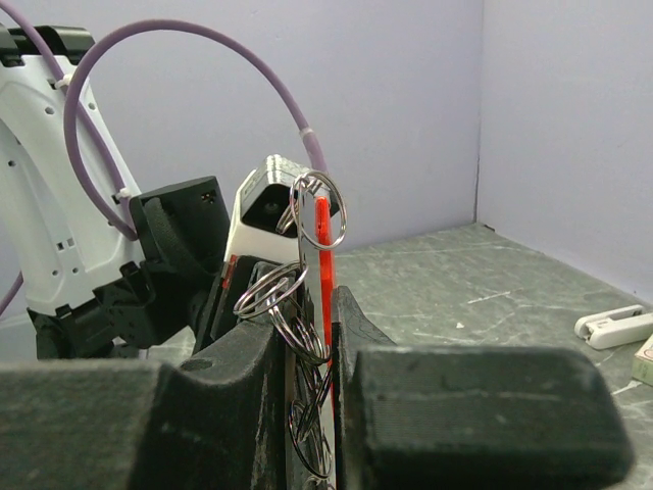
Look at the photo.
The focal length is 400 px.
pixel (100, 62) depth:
618mm
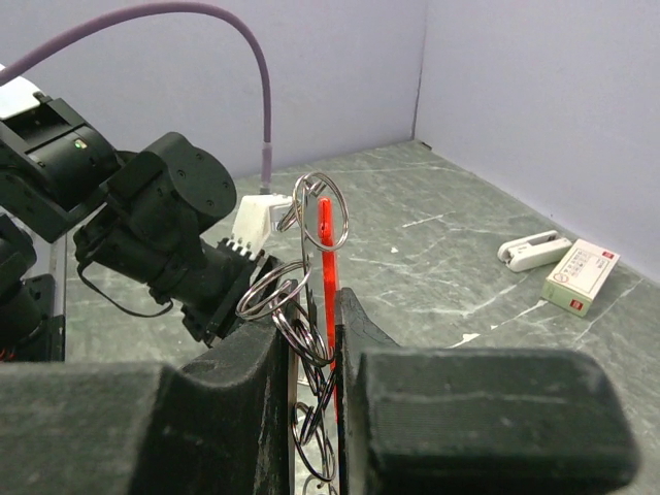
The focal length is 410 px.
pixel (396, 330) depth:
477mm
